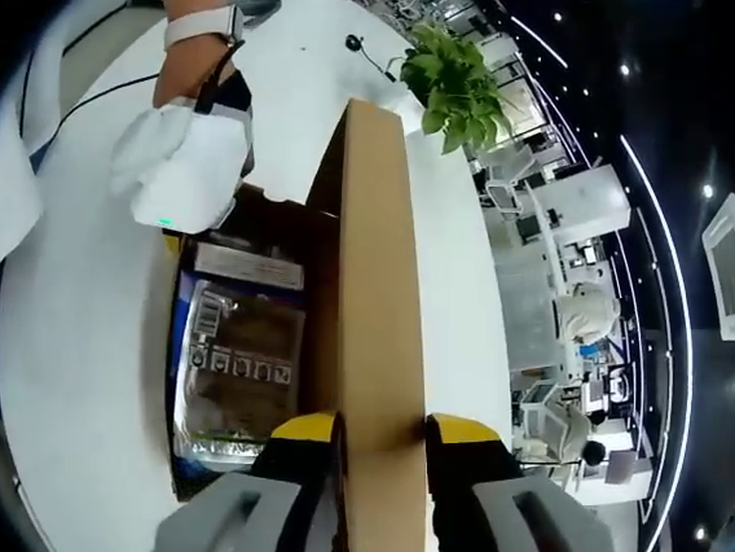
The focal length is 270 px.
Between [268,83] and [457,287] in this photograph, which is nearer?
[268,83]

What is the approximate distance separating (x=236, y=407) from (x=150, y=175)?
194mm

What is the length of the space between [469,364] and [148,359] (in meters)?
0.64

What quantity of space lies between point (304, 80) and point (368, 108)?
1.522 feet

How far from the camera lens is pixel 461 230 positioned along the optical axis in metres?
0.77

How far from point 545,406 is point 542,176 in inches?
166.68

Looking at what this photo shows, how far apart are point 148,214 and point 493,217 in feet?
10.48

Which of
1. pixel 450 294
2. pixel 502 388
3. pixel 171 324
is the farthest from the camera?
pixel 502 388

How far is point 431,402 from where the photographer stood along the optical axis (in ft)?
1.58

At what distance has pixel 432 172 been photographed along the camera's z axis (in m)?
0.75

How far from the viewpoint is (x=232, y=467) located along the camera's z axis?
174 millimetres

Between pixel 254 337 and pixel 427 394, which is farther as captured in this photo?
pixel 427 394

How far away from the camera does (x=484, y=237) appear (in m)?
0.91

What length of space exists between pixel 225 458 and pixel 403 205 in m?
0.24

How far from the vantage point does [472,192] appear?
95.9cm

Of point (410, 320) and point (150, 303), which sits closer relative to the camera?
point (410, 320)

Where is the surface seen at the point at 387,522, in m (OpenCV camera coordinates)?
(0.008, 0.104, 0.080)

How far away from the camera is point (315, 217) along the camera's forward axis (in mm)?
288

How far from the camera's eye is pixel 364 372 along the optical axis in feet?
0.34

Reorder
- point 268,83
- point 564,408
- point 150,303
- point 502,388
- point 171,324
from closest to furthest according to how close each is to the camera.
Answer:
point 171,324
point 150,303
point 268,83
point 502,388
point 564,408

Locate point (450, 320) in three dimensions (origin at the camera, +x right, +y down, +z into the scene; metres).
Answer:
(0.191, 0.101, 0.599)

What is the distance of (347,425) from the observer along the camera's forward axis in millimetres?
94

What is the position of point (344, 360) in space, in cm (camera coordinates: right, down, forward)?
(-0.9, 3.3, 10.3)
